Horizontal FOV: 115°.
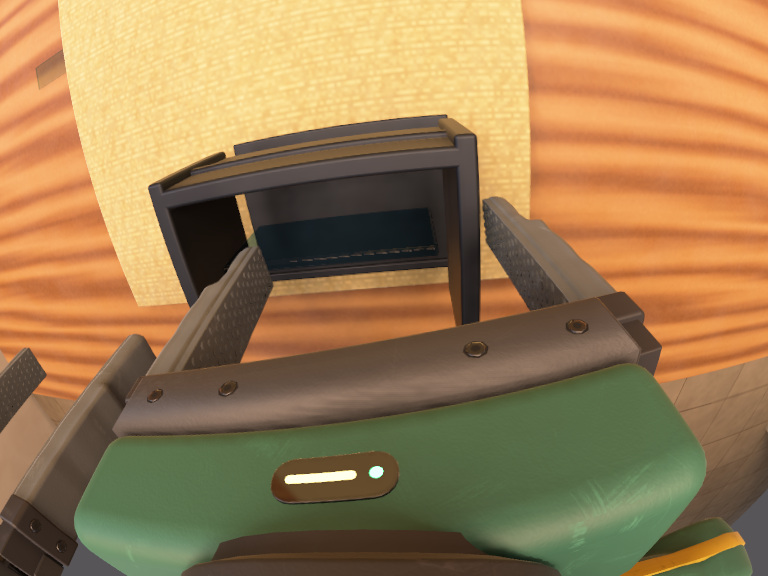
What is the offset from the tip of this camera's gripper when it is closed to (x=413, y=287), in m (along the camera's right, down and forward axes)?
(0.031, 0.021, 0.142)

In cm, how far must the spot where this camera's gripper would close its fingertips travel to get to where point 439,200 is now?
11.0

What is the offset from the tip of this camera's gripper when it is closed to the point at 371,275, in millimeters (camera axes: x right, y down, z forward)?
(-5, 12, 126)

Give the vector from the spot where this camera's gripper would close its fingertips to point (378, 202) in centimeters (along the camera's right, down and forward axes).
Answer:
(0.1, -4.2, 9.3)

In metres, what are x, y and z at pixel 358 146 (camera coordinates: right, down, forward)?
(-0.012, -0.068, 0.176)

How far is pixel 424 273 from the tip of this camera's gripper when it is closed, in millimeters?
129

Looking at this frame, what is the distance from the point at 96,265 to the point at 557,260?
428mm

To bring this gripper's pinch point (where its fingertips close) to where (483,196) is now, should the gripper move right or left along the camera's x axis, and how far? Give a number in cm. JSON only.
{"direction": "right", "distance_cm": 8.0}

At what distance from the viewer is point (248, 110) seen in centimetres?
24.6

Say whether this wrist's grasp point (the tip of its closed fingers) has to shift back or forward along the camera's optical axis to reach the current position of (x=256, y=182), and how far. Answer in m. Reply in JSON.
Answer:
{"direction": "back", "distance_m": 0.024}

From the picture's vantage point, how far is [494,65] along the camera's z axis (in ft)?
0.731

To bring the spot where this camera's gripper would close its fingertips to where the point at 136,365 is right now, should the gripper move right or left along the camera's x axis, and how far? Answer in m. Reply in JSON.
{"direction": "left", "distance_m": 0.106}

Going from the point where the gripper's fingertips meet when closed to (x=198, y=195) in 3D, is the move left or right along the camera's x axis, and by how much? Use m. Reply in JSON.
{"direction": "left", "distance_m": 0.083}

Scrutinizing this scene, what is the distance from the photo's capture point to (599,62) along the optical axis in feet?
0.722

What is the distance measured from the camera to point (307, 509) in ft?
0.149

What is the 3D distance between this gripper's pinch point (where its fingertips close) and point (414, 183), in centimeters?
10.4

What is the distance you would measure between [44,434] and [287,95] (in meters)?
3.059

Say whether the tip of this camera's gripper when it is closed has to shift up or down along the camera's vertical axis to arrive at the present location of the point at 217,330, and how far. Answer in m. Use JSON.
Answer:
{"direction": "down", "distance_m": 0.037}

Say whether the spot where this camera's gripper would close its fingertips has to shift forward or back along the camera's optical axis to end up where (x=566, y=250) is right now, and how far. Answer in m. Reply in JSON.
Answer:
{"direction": "back", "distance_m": 0.070}

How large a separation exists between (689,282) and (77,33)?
63.1 cm
